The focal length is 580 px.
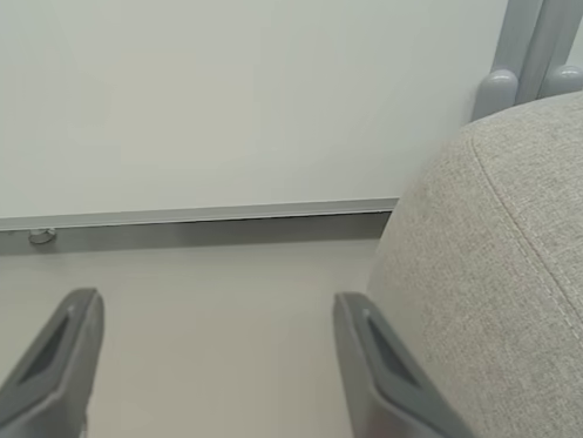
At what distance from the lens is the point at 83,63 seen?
584 millimetres

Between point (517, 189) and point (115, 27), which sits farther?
point (115, 27)

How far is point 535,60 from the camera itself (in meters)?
0.642

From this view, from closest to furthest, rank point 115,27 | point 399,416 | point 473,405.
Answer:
1. point 399,416
2. point 473,405
3. point 115,27

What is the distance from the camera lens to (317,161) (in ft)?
2.262

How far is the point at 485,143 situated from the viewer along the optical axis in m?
0.364

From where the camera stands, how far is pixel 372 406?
0.276ft

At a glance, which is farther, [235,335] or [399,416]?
[235,335]

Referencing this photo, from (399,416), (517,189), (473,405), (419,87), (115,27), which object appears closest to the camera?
(399,416)

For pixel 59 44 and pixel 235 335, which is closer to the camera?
pixel 59 44

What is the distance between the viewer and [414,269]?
35.8cm

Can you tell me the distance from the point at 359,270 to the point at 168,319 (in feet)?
0.808

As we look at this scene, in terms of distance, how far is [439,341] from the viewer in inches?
12.46

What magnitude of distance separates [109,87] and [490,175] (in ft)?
1.368

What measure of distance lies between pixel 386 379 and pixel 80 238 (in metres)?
0.761

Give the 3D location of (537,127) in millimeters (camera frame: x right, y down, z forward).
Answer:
(137, -51, 355)

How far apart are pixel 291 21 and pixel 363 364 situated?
1.783 ft

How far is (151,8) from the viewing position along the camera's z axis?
56.1 centimetres

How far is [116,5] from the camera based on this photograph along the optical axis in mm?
554

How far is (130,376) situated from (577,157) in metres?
0.469

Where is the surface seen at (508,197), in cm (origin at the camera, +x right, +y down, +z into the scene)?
(11.0, -1.0, 32.0)

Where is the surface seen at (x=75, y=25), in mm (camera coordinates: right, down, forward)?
(-213, -193, 560)

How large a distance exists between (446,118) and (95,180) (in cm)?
40.5
